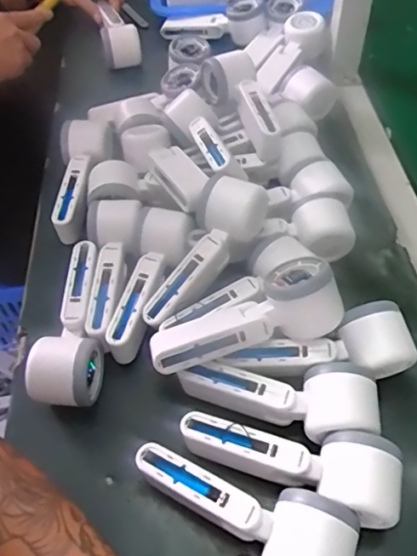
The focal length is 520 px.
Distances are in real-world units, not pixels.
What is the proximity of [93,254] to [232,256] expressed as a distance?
14.0 cm

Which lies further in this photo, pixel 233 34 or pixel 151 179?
pixel 233 34

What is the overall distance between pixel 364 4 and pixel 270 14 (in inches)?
5.57

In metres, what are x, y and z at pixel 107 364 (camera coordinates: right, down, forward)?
(-0.094, 0.080, 0.486)

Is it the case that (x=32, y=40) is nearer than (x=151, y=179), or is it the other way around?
(x=151, y=179)

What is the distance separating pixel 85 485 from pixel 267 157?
37.9 centimetres

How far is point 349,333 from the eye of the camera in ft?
1.48

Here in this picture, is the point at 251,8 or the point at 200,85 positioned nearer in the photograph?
the point at 200,85

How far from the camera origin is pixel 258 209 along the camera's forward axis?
50.5 centimetres

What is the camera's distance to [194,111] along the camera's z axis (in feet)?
2.02

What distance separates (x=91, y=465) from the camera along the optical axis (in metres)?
0.44

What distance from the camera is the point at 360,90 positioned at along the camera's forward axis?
706 millimetres

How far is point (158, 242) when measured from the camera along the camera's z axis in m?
0.53

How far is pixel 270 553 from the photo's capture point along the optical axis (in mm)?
367

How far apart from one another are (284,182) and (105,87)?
0.35 metres

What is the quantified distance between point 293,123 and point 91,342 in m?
0.34

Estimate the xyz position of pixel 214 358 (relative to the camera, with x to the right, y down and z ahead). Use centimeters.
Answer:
(0.5, 6.8, 44.2)

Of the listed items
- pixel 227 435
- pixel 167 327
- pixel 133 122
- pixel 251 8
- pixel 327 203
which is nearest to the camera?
pixel 227 435

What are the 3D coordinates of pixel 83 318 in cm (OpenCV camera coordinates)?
(-11.4, 3.7, 47.7)

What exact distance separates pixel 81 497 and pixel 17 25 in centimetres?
55.0

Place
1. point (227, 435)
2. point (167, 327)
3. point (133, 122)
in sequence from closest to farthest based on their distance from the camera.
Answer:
point (227, 435), point (167, 327), point (133, 122)

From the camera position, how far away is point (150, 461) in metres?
0.41

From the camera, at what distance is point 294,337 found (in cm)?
45.2
